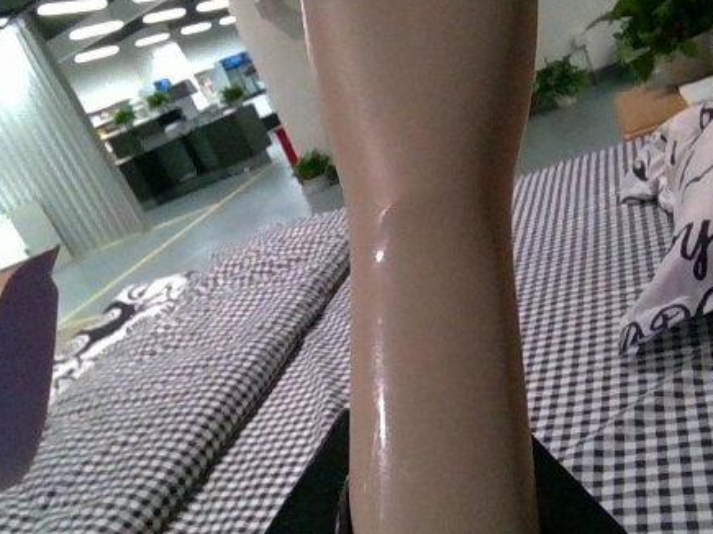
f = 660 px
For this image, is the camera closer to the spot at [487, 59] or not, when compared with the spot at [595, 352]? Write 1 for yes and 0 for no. 1
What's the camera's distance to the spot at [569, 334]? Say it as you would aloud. Ninety centimetres.
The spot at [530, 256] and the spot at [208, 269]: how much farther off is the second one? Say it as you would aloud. Fifty-seven centimetres.
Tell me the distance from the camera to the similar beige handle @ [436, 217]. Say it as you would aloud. Nine centimetres.
